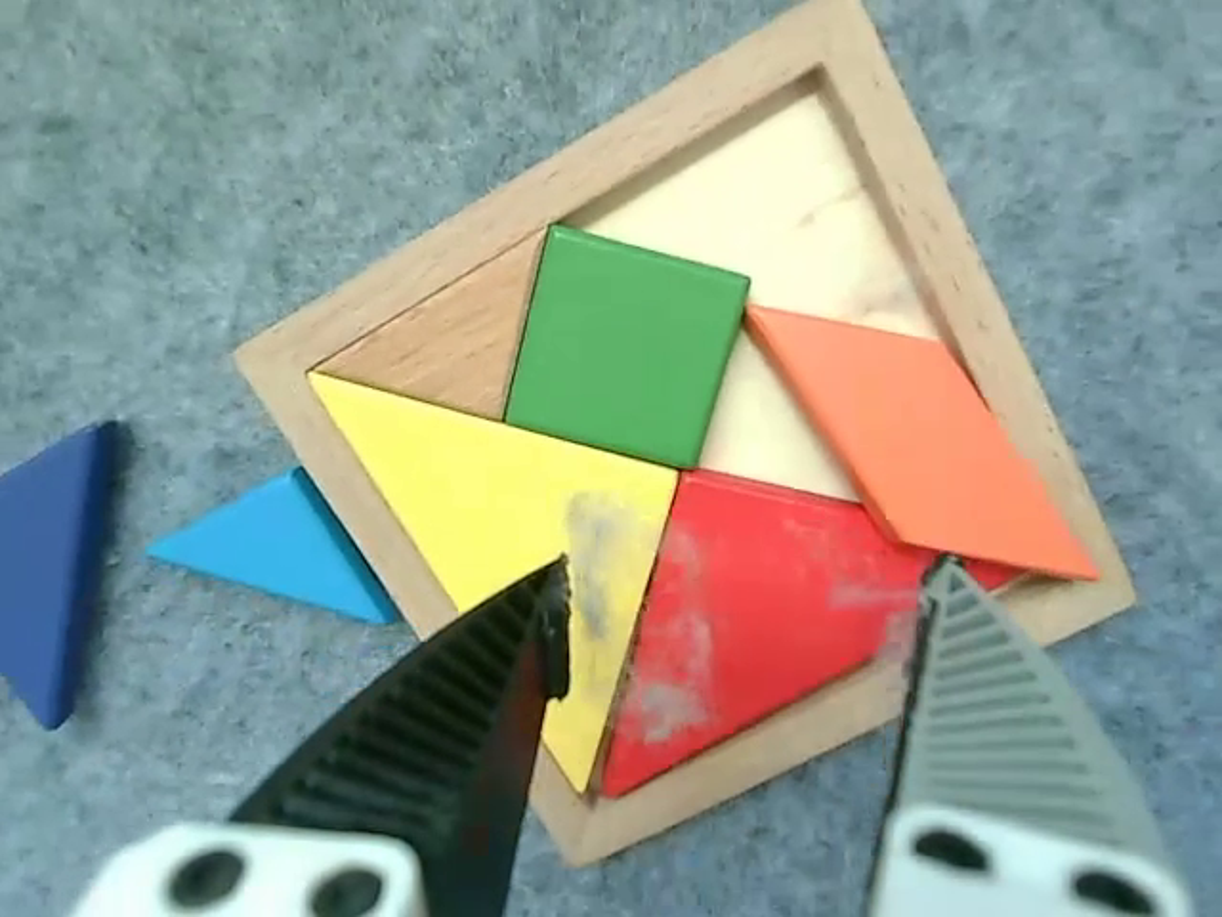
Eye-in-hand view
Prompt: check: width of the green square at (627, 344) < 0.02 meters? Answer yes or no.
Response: No

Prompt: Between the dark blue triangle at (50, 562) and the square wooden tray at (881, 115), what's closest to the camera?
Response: The square wooden tray

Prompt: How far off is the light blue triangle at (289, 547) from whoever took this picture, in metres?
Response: 0.161 meters

